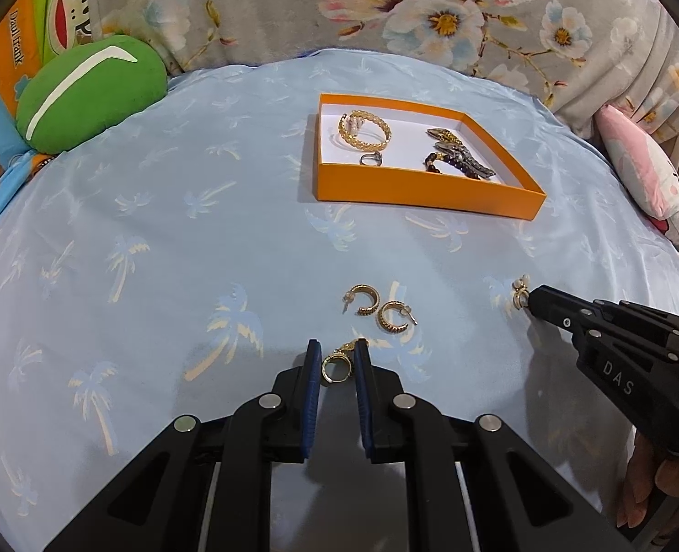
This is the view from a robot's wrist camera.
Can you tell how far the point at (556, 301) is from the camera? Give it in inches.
5.2 inches

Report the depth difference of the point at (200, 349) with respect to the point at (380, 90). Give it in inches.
-11.3 inches

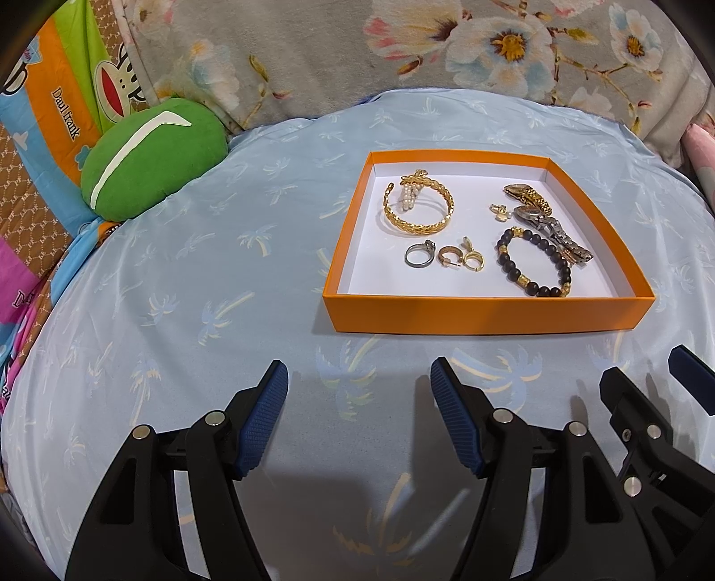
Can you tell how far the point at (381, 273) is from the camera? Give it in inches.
7.3 inches

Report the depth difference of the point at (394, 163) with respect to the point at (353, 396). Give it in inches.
5.6 inches

